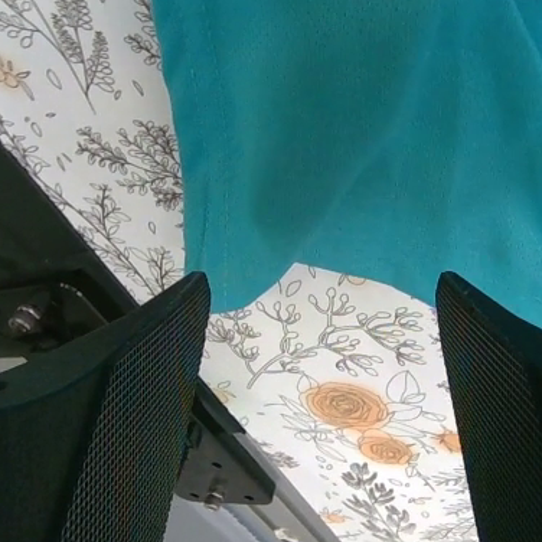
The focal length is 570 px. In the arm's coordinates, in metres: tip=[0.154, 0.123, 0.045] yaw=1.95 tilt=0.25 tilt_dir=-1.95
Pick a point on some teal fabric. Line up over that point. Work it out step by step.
Teal fabric: pixel (500, 69)
Going straight down, the gripper lands at: (341, 205)
Gap right in the image ≈ 0.038 m
Gap up in the image ≈ 0.049 m
Image right, in the arm's axes = (cos(yaw), sin(yaw)) = (cos(1.95), sin(1.95)) = (-0.370, 0.929)
Image up, in the arm's axes = (-sin(yaw), cos(yaw)) = (-0.929, -0.370)
Move = gap right × image right + gap up × image up = 0.038 × (-0.370, 0.929) + 0.049 × (-0.929, -0.370) = (-0.060, 0.017) m
New position = tip + move = (0.154, 0.123) + (-0.060, 0.017) = (0.094, 0.140) m
Length of the move = √((-0.060)² + 0.017²) = 0.062 m
Lined up before the move (within 0.02 m)? 0.062 ≥ 0.02, so no
